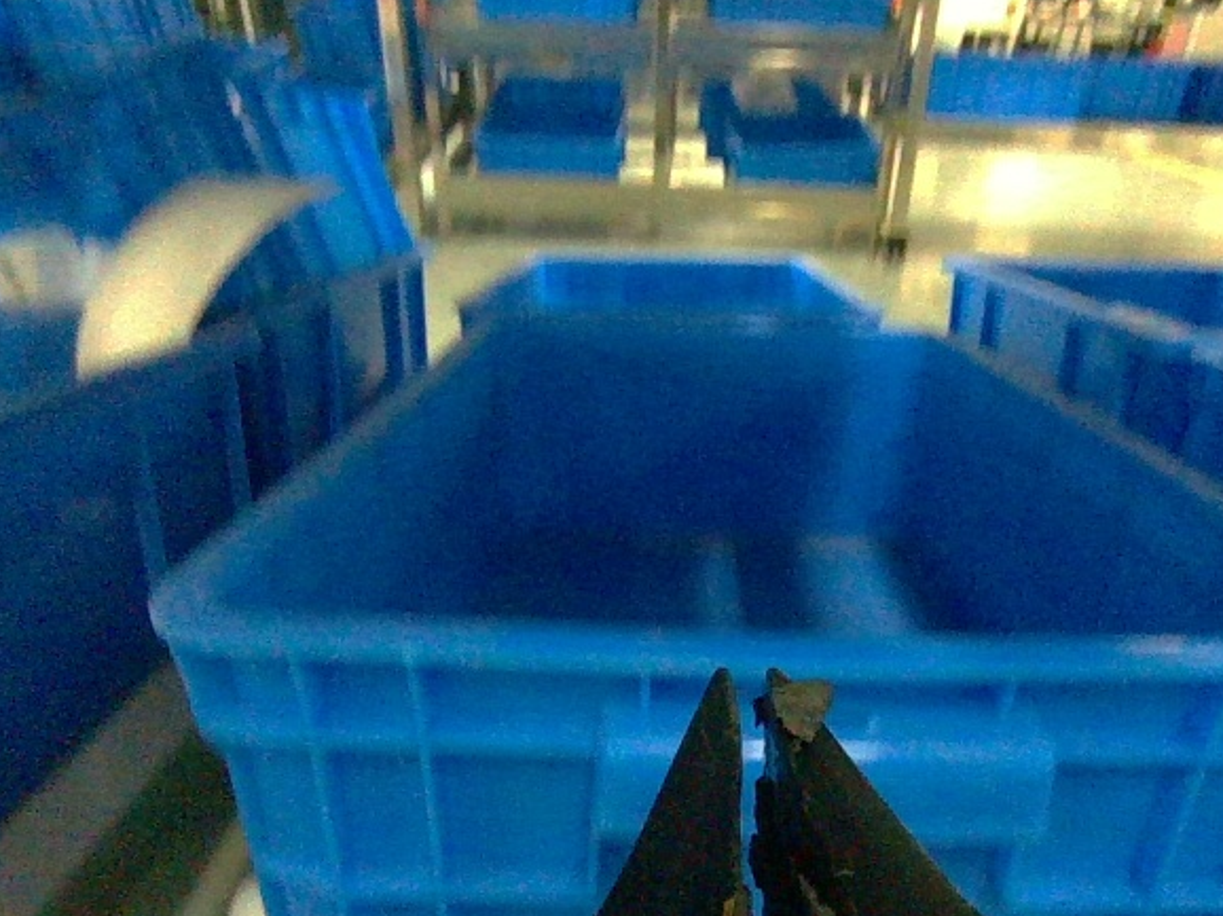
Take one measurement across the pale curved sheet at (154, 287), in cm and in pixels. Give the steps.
Real span ≈ 17.0 cm
Endpoints: (74, 366), (270, 176)
Span in pixels = √((270 - 74)² + (366 - 176)²) = 273 px
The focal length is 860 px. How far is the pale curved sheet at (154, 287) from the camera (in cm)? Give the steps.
Depth = focal length × real span / span in pixels = 860 × 17.0 / 273 = 53.6 cm
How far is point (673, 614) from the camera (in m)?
0.538
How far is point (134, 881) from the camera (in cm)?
33.3
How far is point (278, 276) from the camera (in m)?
0.627
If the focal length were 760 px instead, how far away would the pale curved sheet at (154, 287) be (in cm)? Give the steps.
Depth = focal length × real span / span in pixels = 760 × 17.0 / 273 = 47.3 cm
